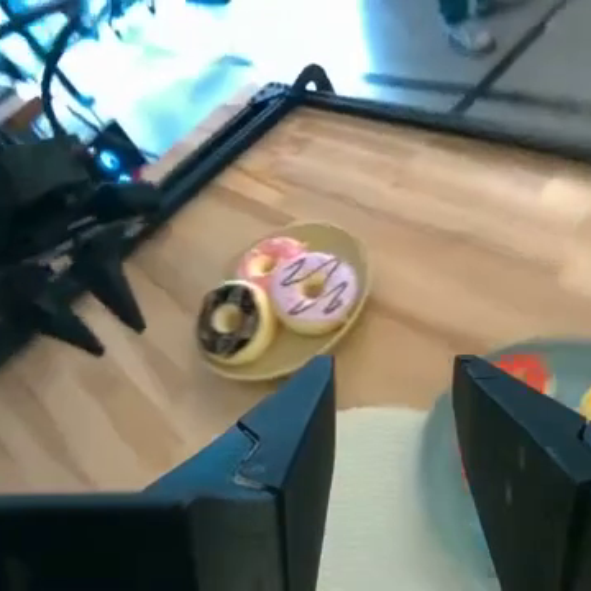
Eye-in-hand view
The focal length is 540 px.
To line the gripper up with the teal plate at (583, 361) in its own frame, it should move 15.9 cm right and 13.1 cm down.
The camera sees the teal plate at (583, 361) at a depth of 39.4 cm.
